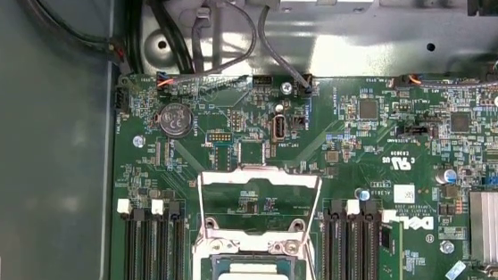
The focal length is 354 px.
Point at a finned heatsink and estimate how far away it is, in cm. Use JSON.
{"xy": [494, 223], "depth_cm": 20.8}
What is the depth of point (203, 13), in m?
0.24
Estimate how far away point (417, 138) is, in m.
0.22
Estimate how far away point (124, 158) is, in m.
0.23
